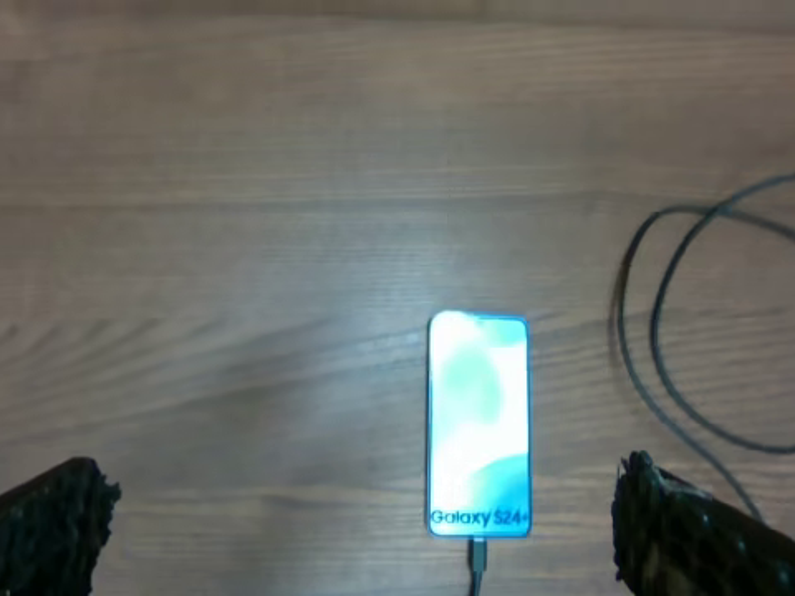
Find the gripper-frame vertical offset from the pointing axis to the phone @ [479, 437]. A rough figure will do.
Down: 190 millimetres
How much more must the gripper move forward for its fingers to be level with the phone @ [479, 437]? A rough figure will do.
235 millimetres
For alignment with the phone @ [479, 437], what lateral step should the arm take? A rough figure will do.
Right: 80 millimetres
